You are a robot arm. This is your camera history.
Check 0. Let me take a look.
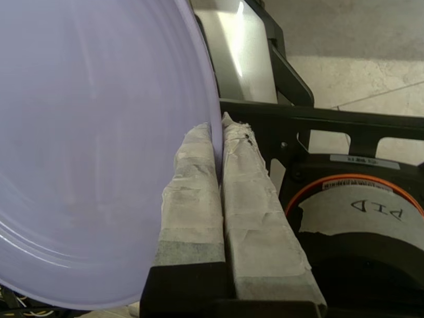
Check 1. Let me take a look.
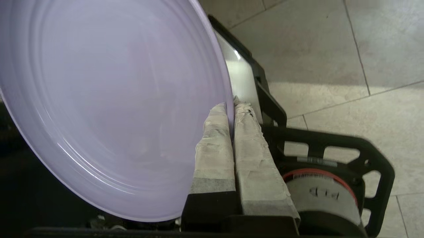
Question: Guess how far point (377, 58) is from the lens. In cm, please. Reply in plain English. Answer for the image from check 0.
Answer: Roughly 64.5 centimetres.

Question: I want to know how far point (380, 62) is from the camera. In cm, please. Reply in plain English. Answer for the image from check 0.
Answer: Point (380, 62) sits about 64.7 centimetres away.

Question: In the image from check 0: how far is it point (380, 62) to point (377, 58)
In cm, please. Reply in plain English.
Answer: Roughly 1.1 centimetres.

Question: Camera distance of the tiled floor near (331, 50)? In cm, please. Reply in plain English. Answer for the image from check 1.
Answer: I'd say 57.5 centimetres.

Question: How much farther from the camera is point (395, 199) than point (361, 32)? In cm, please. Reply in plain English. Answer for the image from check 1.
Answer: 12.8 centimetres.

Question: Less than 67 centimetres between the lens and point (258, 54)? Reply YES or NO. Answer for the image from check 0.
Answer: YES

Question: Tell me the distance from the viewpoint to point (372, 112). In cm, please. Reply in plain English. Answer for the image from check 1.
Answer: Somewhere near 59.2 centimetres.

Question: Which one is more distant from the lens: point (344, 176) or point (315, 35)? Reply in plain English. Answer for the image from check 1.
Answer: Point (315, 35), I'd say.

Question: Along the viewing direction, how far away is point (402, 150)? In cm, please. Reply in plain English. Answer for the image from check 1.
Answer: Roughly 59.9 centimetres.

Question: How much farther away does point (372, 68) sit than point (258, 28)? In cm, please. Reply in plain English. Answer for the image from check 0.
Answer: I'd say 18.0 centimetres.

